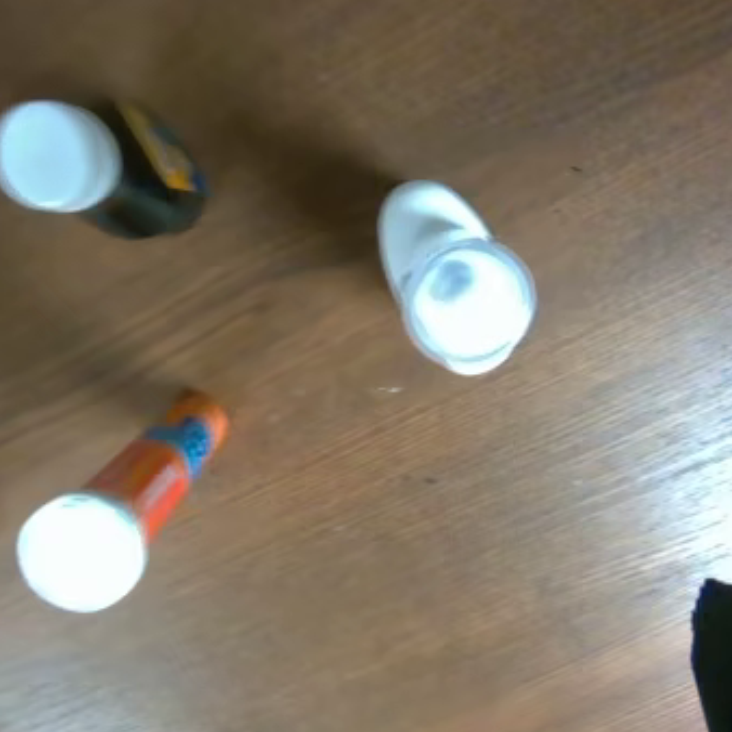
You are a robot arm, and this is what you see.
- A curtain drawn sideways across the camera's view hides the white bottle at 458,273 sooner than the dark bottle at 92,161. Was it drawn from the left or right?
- right
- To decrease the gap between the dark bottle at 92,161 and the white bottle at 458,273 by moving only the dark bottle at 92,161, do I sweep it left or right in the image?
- right
